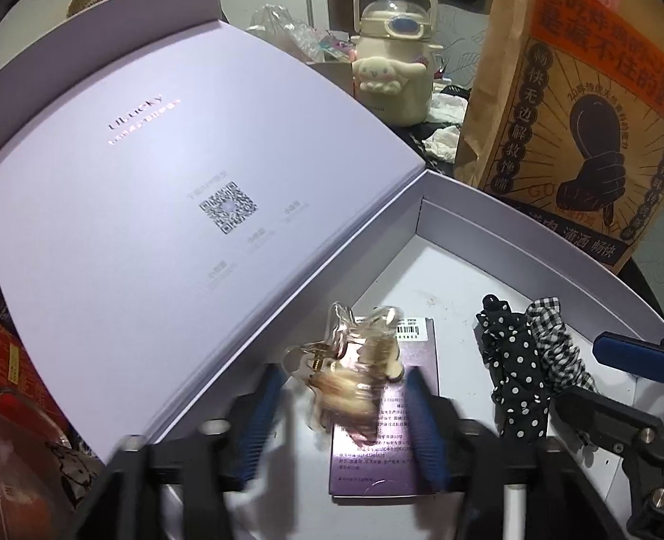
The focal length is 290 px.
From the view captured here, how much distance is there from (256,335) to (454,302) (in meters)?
0.122

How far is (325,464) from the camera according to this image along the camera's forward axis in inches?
4.63

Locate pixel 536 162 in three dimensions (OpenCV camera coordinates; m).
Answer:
(0.118, -0.066, 0.131)

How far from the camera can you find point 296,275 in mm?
117

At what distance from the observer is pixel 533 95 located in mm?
103

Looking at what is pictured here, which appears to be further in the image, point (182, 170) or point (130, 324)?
point (182, 170)

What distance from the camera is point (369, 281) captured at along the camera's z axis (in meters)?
0.173

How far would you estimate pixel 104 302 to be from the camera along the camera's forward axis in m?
0.088

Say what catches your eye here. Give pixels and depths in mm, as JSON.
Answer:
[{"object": "cream cartoon bottle", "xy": [389, 79], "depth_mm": 255}, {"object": "open lilac box", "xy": [522, 231], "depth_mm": 143}, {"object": "checked scrunchie", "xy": [555, 340], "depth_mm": 114}, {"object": "small purple box", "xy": [385, 444], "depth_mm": 110}, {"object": "box lid", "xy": [162, 203], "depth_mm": 107}, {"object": "cat charm", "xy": [351, 369], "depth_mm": 101}]

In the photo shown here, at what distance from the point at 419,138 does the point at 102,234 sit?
12.64 inches

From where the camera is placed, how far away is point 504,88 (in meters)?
0.109

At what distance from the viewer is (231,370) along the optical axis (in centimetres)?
10.1

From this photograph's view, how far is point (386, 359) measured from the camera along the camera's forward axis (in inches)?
4.41

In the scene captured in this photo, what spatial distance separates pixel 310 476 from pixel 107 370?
0.103 metres

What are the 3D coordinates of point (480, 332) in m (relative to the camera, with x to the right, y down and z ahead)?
(0.088, 0.036, 0.154)

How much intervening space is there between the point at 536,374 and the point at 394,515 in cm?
9.9

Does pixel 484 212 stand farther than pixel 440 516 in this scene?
Yes

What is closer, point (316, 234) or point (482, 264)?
point (316, 234)
